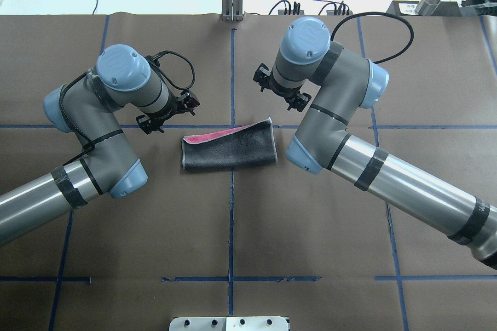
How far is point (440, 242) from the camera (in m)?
0.789
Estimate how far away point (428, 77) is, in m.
0.965
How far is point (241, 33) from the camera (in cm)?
101.8
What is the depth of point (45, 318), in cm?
71.9
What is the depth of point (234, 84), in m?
0.943
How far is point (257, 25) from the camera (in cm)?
102.3
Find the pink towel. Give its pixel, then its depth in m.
(253, 143), 0.877 m
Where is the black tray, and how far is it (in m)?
(402, 7), 1.100 m
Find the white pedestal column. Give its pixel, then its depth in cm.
(227, 323), 69.1 cm
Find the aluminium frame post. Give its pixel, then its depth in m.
(232, 10), 0.992 m
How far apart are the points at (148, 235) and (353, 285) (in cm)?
50.3
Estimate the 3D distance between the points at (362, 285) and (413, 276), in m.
0.125
